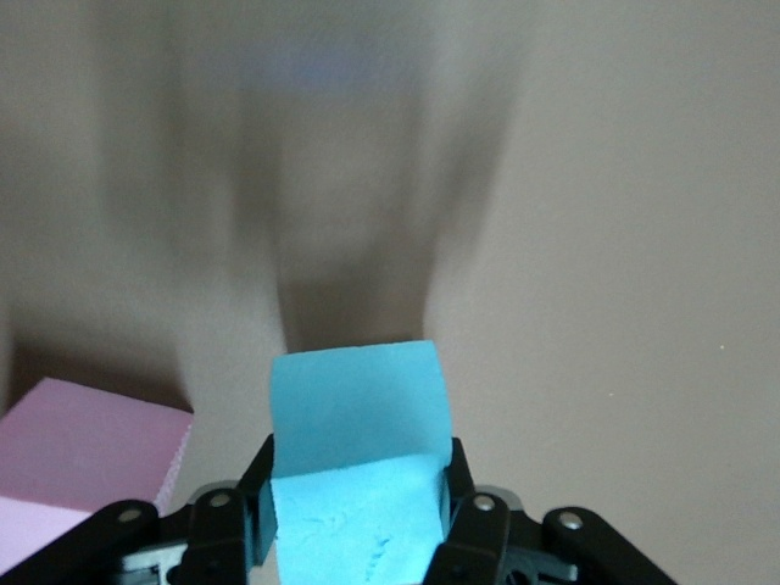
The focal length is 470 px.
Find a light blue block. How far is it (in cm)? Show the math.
Location: (361, 413)
Edges: (274, 463), (447, 463)
Apparent size = 447 - 274 = 173 px
Real size ≈ 4.9 cm
Distance = focal length · real size / apparent size = 470 · 4.9 / 173 = 13.3 cm
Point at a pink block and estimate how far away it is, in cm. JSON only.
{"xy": [82, 450], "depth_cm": 17.6}
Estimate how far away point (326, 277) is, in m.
0.193
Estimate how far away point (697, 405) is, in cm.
24.4
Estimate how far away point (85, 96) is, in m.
0.157
